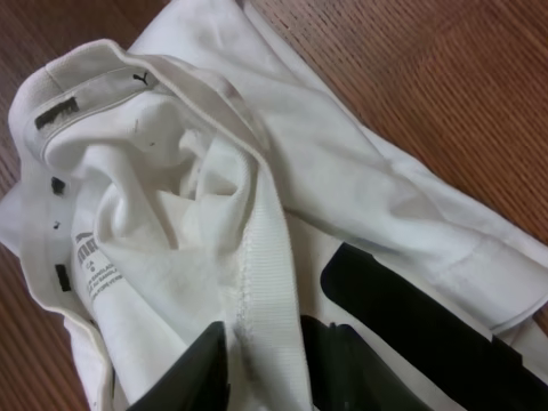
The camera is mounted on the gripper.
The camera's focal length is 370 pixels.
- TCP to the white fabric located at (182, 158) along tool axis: 4.5 cm
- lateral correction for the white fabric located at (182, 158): left
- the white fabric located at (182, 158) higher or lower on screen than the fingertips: higher
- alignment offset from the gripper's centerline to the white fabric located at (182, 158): left: 3.4 cm, up: 3.4 cm
